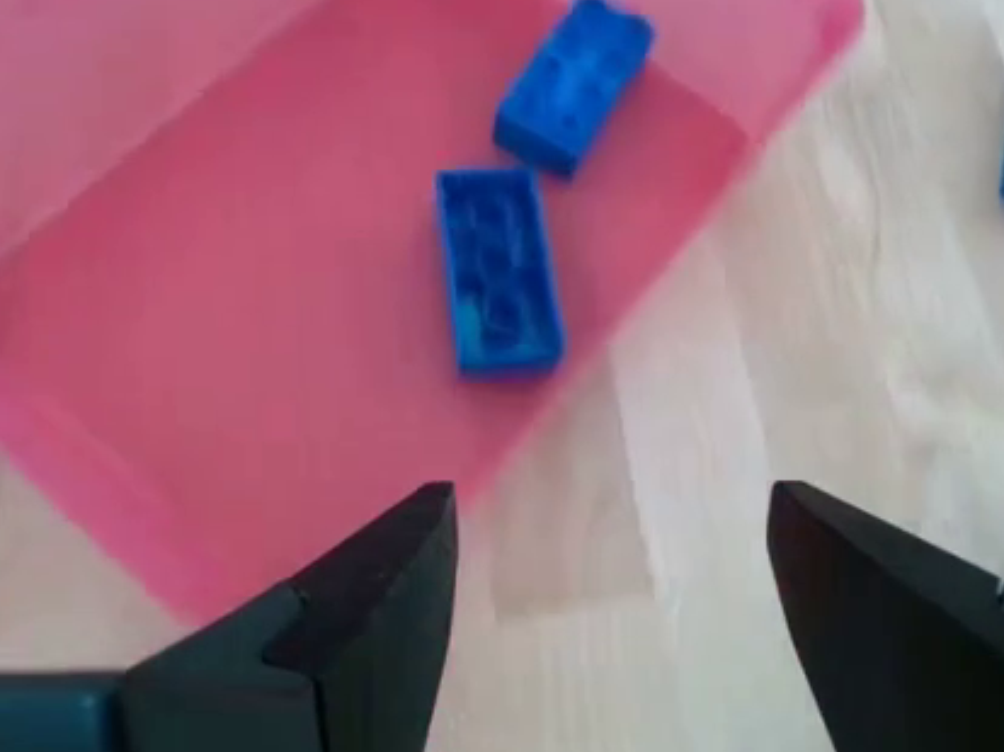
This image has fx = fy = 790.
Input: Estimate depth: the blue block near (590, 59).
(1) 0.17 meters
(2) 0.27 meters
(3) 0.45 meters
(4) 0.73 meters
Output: 2
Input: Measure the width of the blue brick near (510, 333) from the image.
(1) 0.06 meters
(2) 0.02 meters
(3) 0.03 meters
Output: 3
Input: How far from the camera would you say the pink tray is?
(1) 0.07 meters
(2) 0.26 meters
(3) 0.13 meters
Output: 2
